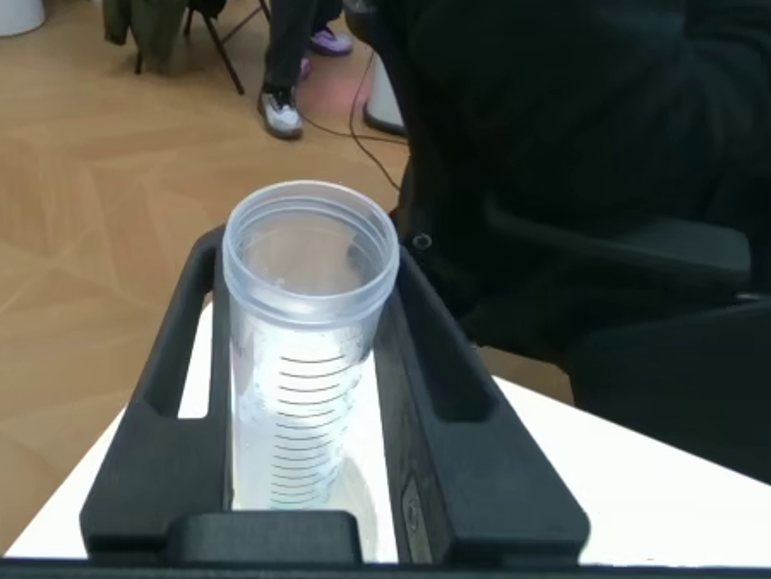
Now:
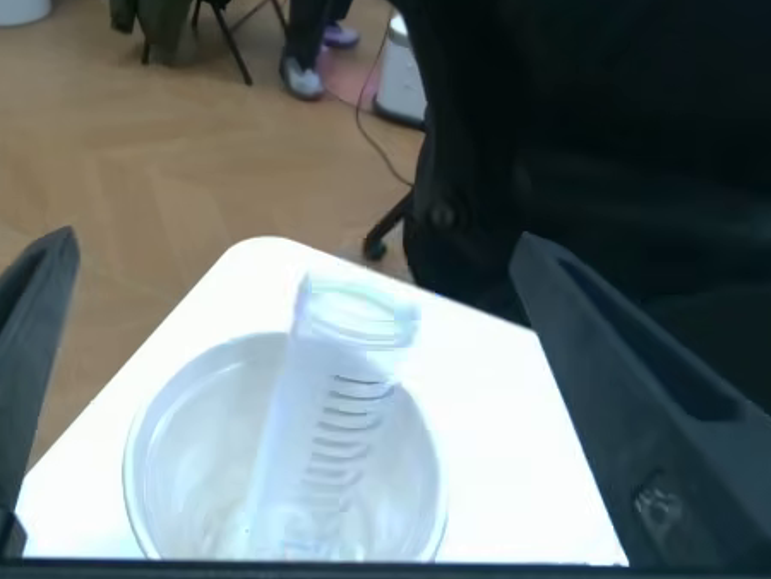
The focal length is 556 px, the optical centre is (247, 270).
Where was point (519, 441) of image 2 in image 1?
hidden
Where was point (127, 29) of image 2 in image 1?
[120, 41]
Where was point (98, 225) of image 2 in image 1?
[94, 237]
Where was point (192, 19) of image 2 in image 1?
[185, 29]
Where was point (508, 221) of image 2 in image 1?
[481, 245]
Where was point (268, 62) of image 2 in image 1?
[260, 71]
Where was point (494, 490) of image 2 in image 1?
hidden
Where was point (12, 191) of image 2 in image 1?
[9, 203]
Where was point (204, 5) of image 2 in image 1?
[196, 15]
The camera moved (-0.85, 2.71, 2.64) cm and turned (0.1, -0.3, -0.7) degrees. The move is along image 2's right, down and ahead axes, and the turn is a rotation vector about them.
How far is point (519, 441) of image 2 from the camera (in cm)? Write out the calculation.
In image 1: hidden, so can't triangulate
Depth ≈ 22.6 cm
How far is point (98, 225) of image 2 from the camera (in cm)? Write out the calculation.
In image 1: (94, 237)
Lens distortion: small
Corrected for the turn = (94, 237) rotated by (-0.1, 0.3, 0.7) degrees = (98, 236)
Disparity in y = 236 − 225 = 11 px
Pixels from centre = 236 − 270 = -34 px
Depth = (focal length × move down − pixels from centre × move ahead) ÷ disparity = (556 × 2.71 − (-34) × 2.64) ÷ 11 = (1506.76 − (-89.76)) ÷ 11 = 1596.52 ÷ 11 = 145.1 cm
